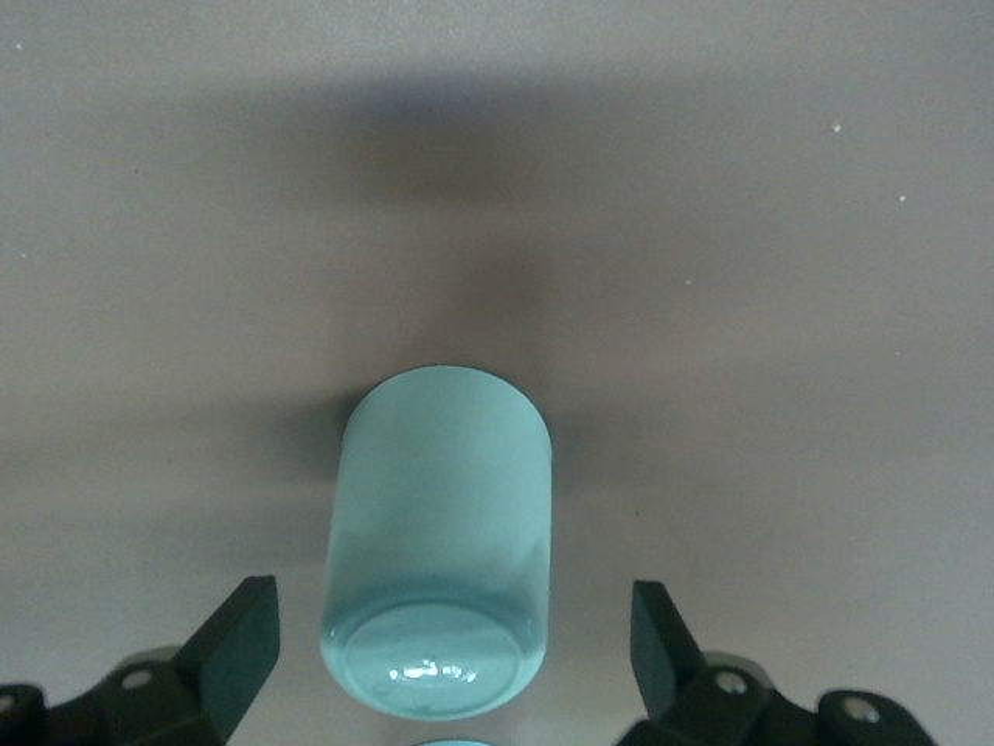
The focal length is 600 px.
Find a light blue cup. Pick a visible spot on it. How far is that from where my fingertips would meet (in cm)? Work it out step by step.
Where the fingertips would meet: at (461, 594), depth ≈ 16.4 cm
Light blue cup: at (437, 594), depth ≈ 13.8 cm
Ahead = object depth − fingertip depth = 13.8 − 16.4 = -2.6 cm
Right of the fingertips ≈ -0.4 cm
Down from the fingertips ≈ -1.0 cm
Straight-line distance = √(ahead² + right² + down²) = √((-2.6)² + (-0.4)² + (-1.0)²) = 2.8 cm
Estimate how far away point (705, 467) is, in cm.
22.3
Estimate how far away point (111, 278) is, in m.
0.179
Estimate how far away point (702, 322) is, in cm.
19.5
